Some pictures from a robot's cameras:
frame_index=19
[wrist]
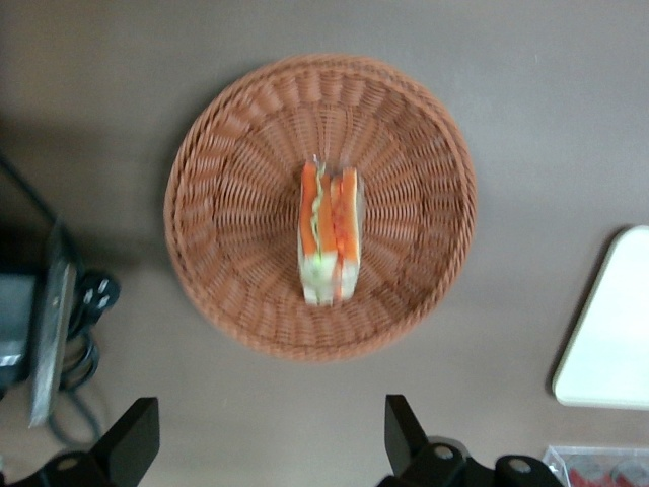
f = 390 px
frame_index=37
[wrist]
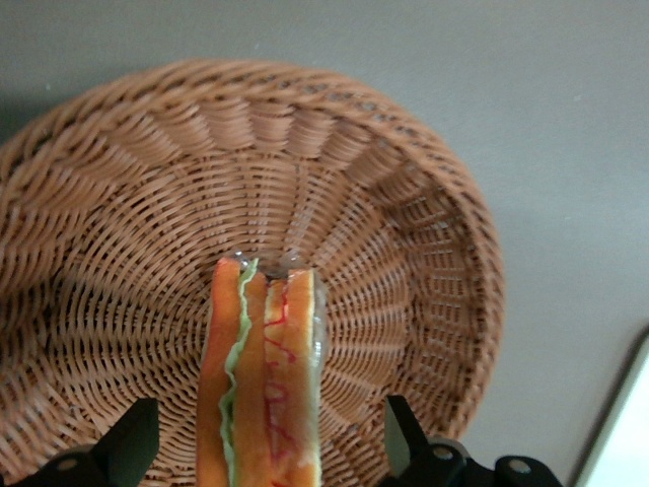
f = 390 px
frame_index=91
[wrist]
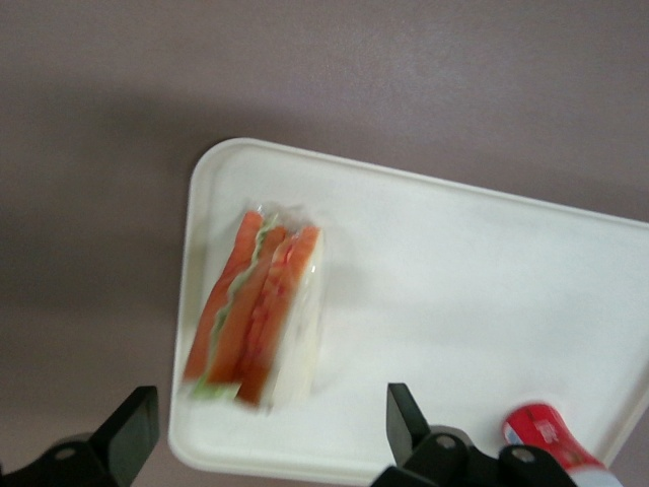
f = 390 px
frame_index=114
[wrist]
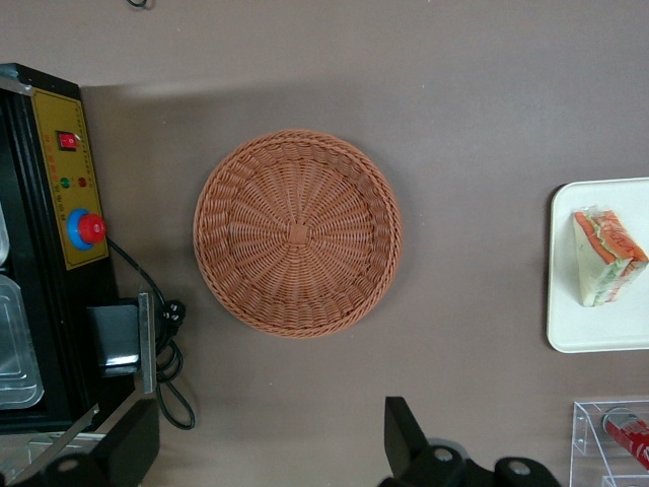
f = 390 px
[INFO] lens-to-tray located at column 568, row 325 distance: 60.4 centimetres.
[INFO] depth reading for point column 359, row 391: 64.2 centimetres.
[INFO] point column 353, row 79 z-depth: 55.7 centimetres.
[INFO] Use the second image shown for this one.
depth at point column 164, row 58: 19.5 centimetres.
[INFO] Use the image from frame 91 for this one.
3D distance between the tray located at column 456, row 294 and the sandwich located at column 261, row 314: 15.4 centimetres.
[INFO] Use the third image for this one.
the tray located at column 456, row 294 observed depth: 28.1 centimetres.
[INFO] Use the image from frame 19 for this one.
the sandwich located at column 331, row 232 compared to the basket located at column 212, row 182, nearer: The sandwich.
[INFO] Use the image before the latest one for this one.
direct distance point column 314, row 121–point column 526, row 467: 20.0 centimetres.
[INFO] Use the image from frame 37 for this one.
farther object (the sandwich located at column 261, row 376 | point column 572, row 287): Point column 572, row 287.
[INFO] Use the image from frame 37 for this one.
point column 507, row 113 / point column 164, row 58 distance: 21.5 centimetres.
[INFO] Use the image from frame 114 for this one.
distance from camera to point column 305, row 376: 64.1 centimetres.
